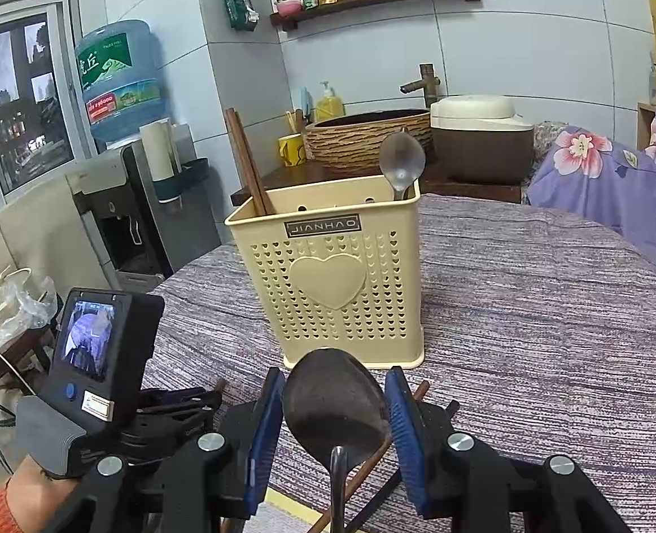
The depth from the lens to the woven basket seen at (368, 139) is 792 millimetres.
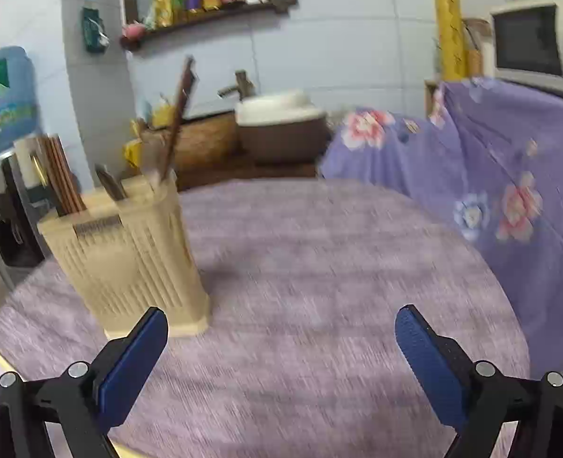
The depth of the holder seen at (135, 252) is 231 millimetres.
